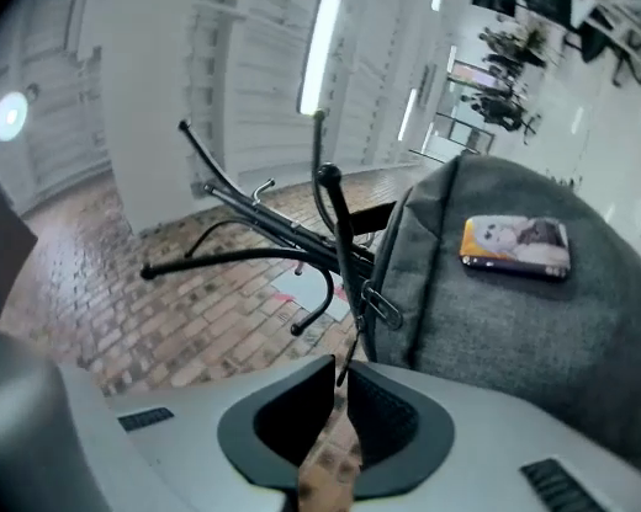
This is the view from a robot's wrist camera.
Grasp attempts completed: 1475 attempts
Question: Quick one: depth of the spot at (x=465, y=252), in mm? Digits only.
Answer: 91

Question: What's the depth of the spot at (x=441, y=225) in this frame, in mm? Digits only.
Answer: 113

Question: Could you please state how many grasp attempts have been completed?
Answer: 1475 attempts

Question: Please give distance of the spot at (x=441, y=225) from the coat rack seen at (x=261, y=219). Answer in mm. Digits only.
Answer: 266

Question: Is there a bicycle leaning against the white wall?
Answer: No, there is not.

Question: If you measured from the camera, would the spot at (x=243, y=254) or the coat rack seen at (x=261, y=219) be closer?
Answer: spot at (x=243, y=254)

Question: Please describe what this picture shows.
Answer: A wide-angle, tilted view from a gripper shows a dark rack with curved, knob-tipped arms and a grey bag bearing a small picture-printed object, set against a brick-patterned floor and a white interior.

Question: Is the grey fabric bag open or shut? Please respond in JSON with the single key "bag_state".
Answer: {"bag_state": "shut"}

